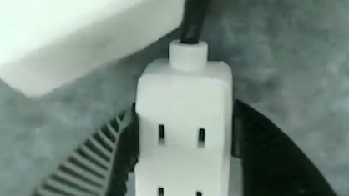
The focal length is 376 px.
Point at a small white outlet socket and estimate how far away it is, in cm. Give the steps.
Location: (185, 160)
Edges: (138, 129), (232, 132)
Apparent size = √((232 - 138)² + (132 - 129)²) = 94 px
Physical size ≈ 2.8 cm
Depth = focal length × physical size / apparent size = 376 × 2.8 / 94 = 11.2 cm
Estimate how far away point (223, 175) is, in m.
0.12
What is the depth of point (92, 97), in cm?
13.3
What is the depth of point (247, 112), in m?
0.12
